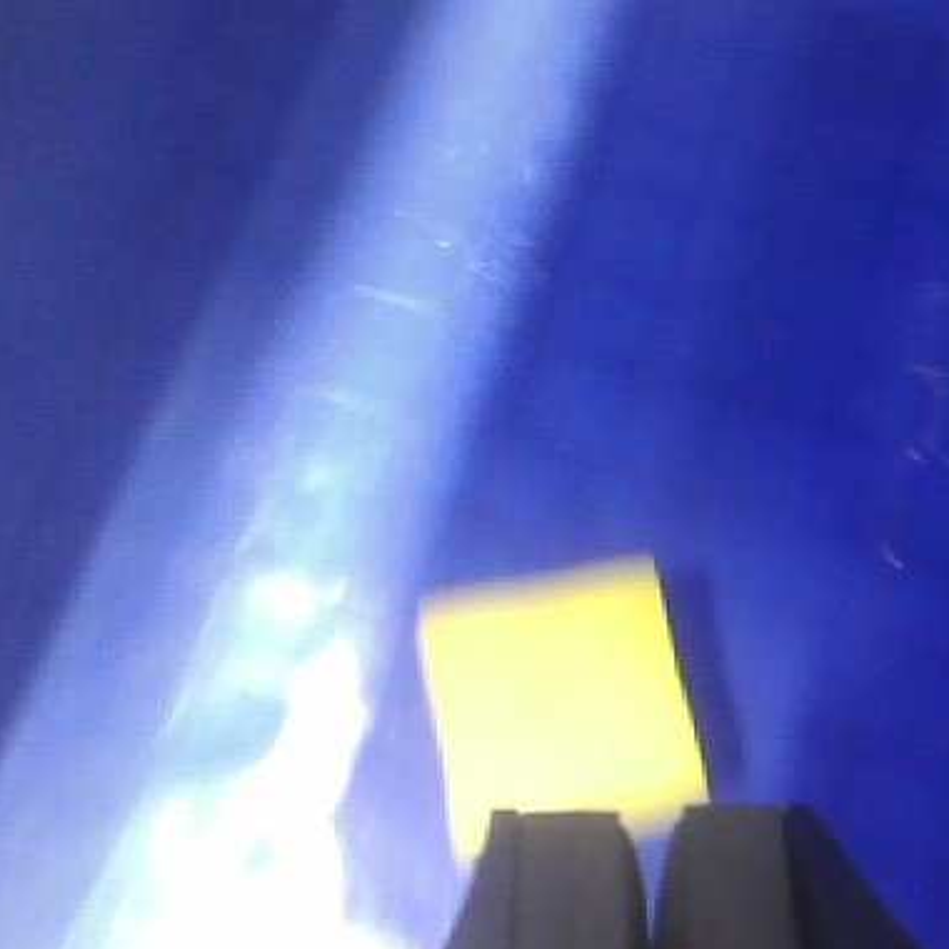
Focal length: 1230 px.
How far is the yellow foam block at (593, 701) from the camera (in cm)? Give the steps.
Actual size ≈ 6.1 cm
Opposite edges: (435, 729), (681, 687)
Size in the image = √((681 - 435)² + (729 - 687)²) = 250 px
Depth = focal length · actual size / size in the image = 1230 · 6.1 / 250 = 30.0 cm
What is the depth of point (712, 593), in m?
0.382
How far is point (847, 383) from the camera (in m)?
0.410
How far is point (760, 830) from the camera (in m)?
0.100
